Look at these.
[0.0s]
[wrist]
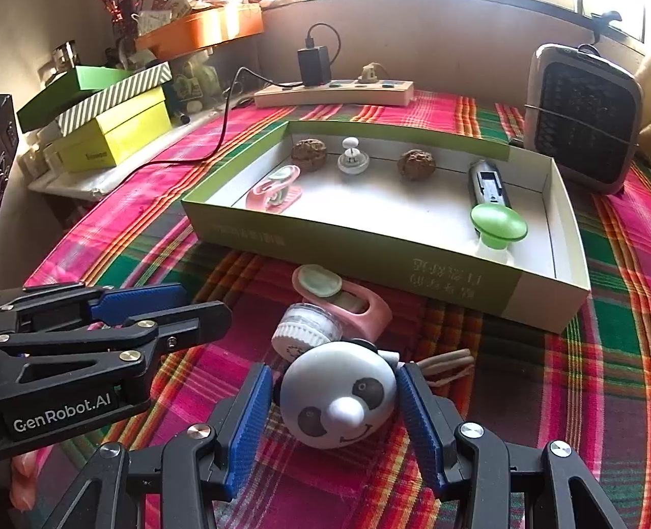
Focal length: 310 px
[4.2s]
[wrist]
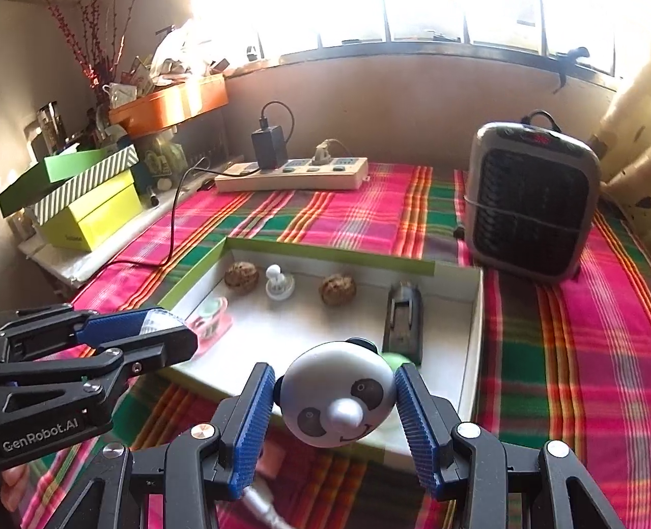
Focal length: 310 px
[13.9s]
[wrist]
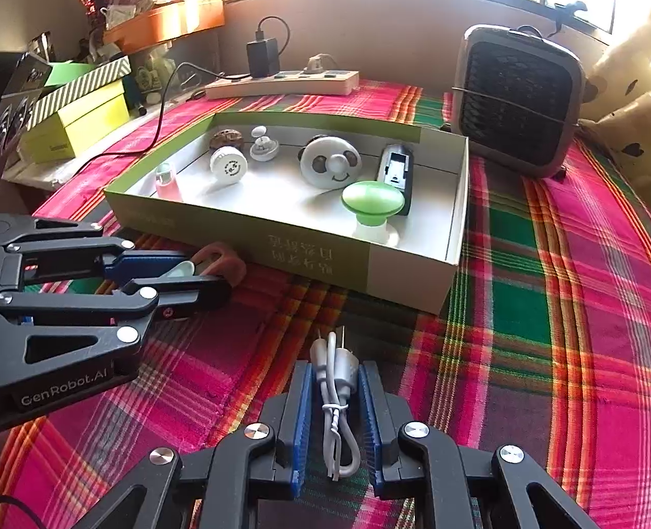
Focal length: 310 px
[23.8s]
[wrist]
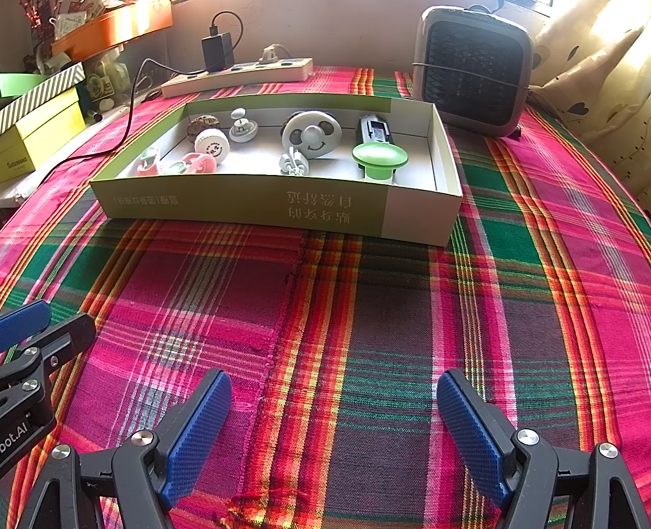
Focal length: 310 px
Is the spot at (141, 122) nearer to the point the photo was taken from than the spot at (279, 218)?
nope

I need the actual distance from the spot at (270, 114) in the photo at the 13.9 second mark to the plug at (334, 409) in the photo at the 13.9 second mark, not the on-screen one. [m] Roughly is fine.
0.25 meters

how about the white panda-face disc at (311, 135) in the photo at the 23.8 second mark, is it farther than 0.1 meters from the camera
yep

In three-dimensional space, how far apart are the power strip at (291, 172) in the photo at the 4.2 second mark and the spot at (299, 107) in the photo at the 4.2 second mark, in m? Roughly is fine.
0.22 meters

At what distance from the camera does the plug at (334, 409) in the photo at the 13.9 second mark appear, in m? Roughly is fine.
0.10 meters

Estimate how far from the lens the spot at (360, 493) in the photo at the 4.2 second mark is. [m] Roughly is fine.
0.14 meters

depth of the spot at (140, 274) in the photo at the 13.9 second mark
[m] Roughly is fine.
0.14 meters

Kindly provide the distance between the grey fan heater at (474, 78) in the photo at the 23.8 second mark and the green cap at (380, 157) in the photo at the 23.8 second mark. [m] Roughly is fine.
0.18 meters

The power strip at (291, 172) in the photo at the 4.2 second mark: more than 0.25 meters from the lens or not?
yep

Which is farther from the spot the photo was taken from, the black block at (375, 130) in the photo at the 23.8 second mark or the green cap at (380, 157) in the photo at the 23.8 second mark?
the black block

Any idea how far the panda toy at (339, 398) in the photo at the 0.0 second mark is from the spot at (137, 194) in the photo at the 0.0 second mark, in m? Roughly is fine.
0.32 meters

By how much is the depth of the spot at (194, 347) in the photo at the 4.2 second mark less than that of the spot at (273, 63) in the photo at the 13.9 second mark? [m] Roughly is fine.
0.28 meters

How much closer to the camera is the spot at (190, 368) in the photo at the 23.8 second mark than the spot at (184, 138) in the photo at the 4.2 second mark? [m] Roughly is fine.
0.45 meters

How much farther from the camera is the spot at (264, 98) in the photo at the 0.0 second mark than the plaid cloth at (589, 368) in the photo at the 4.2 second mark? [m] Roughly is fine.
0.30 meters

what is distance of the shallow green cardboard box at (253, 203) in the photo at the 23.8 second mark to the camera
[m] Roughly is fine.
0.17 meters

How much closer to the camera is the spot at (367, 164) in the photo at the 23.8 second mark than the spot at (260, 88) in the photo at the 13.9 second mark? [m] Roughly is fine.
0.27 meters

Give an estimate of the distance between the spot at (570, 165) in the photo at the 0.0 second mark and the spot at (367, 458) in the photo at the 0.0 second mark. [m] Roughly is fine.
0.29 meters

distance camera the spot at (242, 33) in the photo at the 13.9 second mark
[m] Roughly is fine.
0.54 meters

